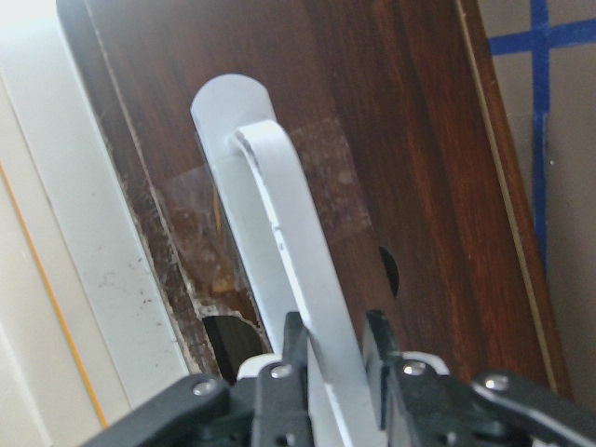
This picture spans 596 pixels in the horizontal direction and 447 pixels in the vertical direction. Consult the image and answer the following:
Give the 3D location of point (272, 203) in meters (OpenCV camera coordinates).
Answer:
(-0.010, -0.006, 0.137)

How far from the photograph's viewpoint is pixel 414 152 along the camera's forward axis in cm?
22.9

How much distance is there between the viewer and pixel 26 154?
0.175 m

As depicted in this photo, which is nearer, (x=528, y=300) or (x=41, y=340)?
(x=41, y=340)

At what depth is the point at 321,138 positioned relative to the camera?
0.211 meters

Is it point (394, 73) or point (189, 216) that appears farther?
point (394, 73)

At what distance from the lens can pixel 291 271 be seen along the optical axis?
139 mm

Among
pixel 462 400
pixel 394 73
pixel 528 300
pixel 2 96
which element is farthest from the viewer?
pixel 528 300

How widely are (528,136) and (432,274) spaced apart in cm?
9.3

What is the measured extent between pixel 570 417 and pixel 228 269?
13.8 centimetres

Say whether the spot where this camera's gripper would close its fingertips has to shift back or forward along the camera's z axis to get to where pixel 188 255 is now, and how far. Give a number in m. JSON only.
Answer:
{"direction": "forward", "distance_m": 0.030}

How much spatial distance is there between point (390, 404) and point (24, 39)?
0.189 meters

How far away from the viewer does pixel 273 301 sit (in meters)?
0.163

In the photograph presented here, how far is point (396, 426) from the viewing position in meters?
0.105

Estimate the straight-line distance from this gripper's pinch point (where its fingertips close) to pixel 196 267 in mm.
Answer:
69

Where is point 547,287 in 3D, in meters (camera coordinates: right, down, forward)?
(0.144, 0.039, 0.260)

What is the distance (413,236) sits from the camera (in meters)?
0.230

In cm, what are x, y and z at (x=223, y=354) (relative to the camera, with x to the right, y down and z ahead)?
(-3.7, 6.0, 19.7)

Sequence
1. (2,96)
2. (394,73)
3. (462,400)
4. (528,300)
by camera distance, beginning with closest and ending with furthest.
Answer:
(462,400), (2,96), (394,73), (528,300)

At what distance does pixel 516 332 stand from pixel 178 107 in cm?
22.1

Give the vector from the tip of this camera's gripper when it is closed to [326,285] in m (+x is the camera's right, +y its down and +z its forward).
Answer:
(-0.005, -0.018, -0.018)

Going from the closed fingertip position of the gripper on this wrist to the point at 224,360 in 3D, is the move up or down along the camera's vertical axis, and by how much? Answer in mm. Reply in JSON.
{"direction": "down", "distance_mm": 25}

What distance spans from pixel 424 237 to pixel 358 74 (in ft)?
0.300

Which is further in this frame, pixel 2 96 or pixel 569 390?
pixel 569 390

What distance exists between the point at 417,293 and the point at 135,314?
14.0 centimetres

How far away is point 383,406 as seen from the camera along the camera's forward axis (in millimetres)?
121

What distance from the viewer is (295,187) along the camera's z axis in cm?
14.0
